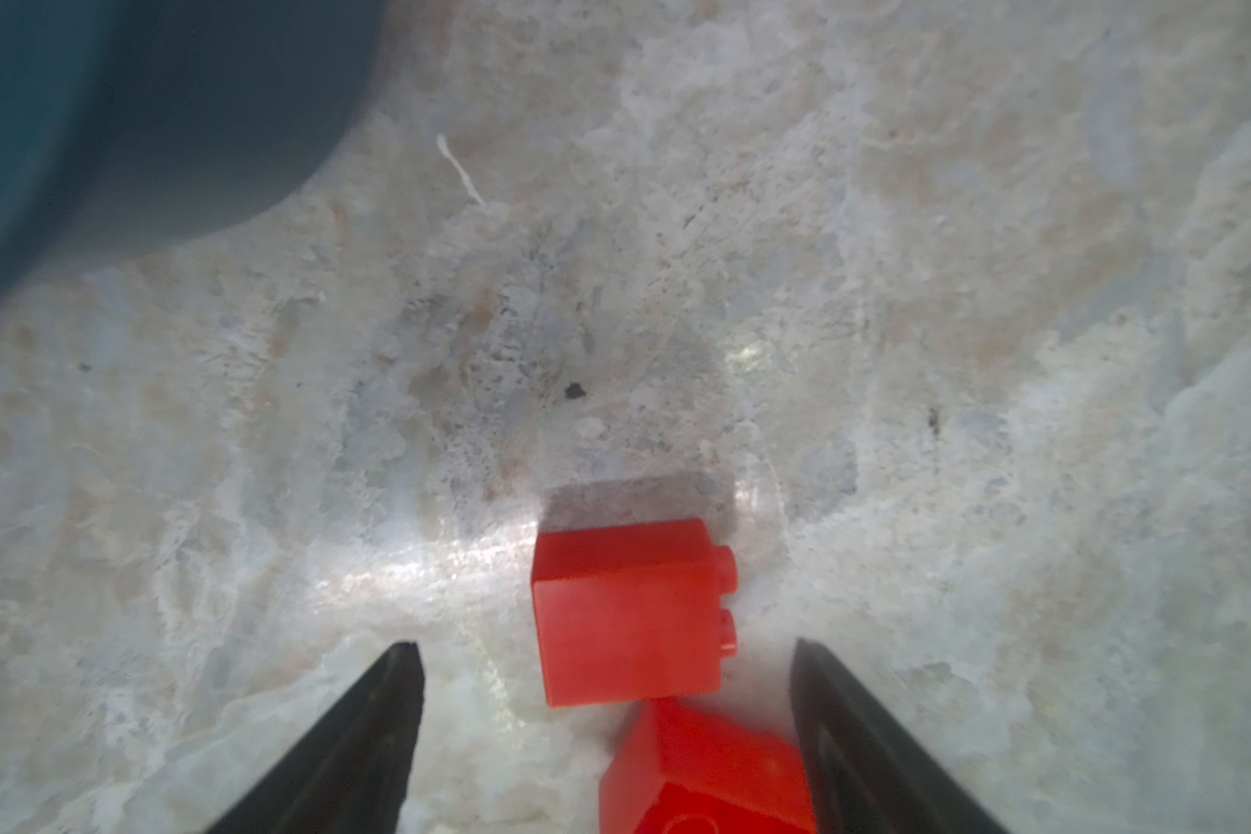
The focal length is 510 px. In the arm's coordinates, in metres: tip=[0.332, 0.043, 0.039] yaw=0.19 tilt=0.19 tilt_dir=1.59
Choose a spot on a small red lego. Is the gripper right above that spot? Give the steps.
Small red lego: at (630, 610)
Spot straight below the gripper: (599, 626)
Error right in the image ≈ 0.007 m
Error up in the image ≈ 0.004 m
Image right, in the arm's axes = (cos(yaw), sin(yaw)) = (cos(0.19), sin(0.19)) = (0.982, 0.189)
Image up, in the arm's axes = (-sin(yaw), cos(yaw)) = (-0.189, 0.982)
Move = error right · image right + error up · image up = 0.007 · (0.982, 0.189) + 0.004 · (-0.189, 0.982) = (0.006, 0.005) m
Goal = tip + move = (0.332, 0.043) + (0.006, 0.005) = (0.338, 0.048) m
Distance to move = √(0.006² + 0.005²) = 0.008 m
Lined up (within 0.02 m)? 0.008 < 0.02, so yes
